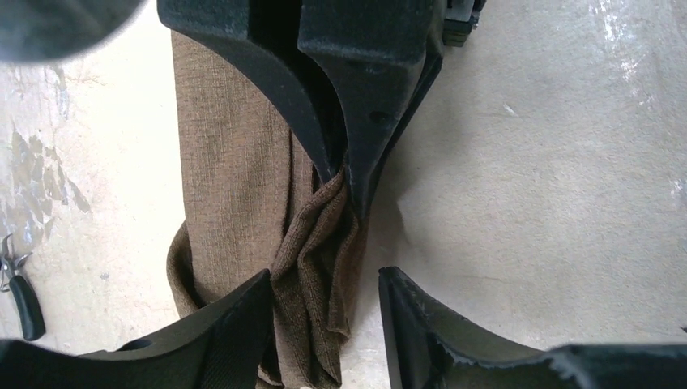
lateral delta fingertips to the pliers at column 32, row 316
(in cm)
Probably 27.2 cm to the left.
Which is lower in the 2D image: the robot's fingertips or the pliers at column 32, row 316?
In the 2D image, the pliers at column 32, row 316 appears lower than the robot's fingertips.
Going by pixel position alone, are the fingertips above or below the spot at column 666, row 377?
The fingertips appear above the spot at column 666, row 377 in the frame.
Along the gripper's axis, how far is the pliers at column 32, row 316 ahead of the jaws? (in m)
About 0.047 m, forward only.
